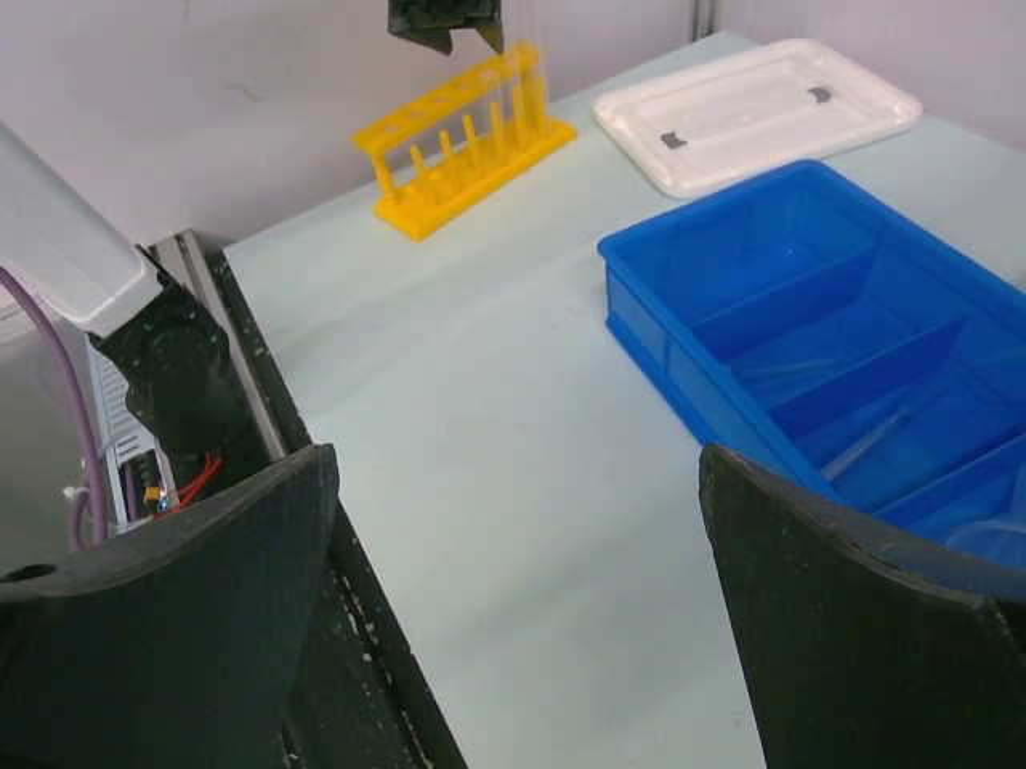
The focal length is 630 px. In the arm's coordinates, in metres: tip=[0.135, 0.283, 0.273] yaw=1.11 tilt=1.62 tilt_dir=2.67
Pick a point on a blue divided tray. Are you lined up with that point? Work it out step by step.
Blue divided tray: pixel (818, 337)
Going straight down, the gripper lands at: (591, 733)
Offset right in the image ~ 0.197 m
Offset up in the image ~ 0.265 m
Image right, in the arm's axes = (cos(yaw), sin(yaw)) = (cos(1.11), sin(1.11)) = (0.445, 0.896)
Image up, in the arm's axes = (-sin(yaw), cos(yaw)) = (-0.896, 0.445)
Move = offset right * image right + offset up * image up = 0.197 * (0.445, 0.896) + 0.265 * (-0.896, 0.445) = (-0.150, 0.294) m
Target = tip + move = (0.135, 0.283) + (-0.150, 0.294) = (-0.015, 0.577) m
Length of the move = sqrt((-0.150)**2 + 0.294**2) = 0.330 m
Lined up (within 0.02 m)? 0.330 >= 0.02, so no
